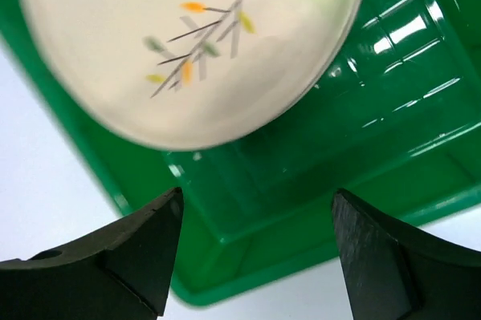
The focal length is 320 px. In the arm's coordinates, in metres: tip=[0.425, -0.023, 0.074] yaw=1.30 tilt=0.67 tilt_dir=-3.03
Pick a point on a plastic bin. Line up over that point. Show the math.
Plastic bin: pixel (385, 137)
Where the gripper would land: (291, 151)
Gap right in the picture ≈ 0.063 m
Gap up in the picture ≈ 0.013 m
Picture right, in the arm's axes = (cos(yaw), sin(yaw)) = (cos(1.30), sin(1.30)) = (0.267, 0.964)
Picture up, in the arm's axes = (-sin(yaw), cos(yaw)) = (-0.964, 0.267)
Move = gap right × picture right + gap up × picture up = 0.063 × (0.267, 0.964) + 0.013 × (-0.964, 0.267) = (0.004, 0.064) m
New position = tip + move = (0.425, -0.023) + (0.004, 0.064) = (0.429, 0.041) m
Distance to move = √(0.004² + 0.064²) = 0.064 m
Already lined up (within 0.02 m)? 0.064 ≥ 0.02, so no
